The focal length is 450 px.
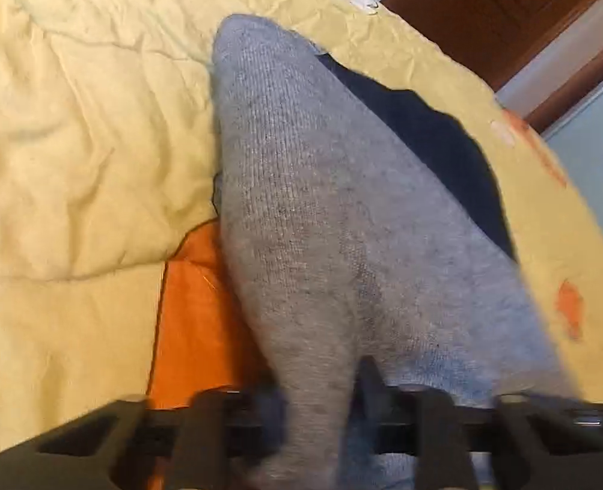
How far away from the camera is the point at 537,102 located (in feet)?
7.163

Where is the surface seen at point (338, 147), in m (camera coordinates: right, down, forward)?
(0.015, -0.041, 0.187)

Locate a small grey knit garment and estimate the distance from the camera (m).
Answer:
(328, 220), 0.154 m

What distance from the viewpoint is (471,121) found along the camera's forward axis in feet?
1.673

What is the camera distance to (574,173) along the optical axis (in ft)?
3.926

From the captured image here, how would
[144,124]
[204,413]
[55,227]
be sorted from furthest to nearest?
1. [144,124]
2. [55,227]
3. [204,413]

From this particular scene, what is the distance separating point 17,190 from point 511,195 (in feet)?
1.476

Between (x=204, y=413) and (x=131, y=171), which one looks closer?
(x=204, y=413)

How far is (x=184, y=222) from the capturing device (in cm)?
17.2

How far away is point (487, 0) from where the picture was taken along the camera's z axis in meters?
1.979

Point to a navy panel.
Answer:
(442,148)

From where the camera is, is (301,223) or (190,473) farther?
(301,223)

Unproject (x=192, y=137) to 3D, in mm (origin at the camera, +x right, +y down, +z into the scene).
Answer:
(-51, -51, 204)

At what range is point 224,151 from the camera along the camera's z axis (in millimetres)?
177

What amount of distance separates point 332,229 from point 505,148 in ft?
1.611

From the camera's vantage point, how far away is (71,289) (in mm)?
130

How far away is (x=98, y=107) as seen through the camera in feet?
0.584

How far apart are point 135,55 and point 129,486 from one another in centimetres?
21.1

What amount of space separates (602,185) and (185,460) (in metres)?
1.371
